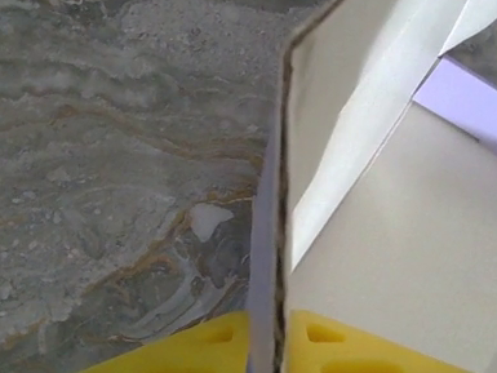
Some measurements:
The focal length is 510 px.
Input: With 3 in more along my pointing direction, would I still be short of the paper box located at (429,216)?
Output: yes
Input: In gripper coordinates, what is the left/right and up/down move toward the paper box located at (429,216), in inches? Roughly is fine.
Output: 4 in right; 3 in down
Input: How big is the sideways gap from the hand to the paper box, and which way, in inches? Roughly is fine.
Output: 4 in right
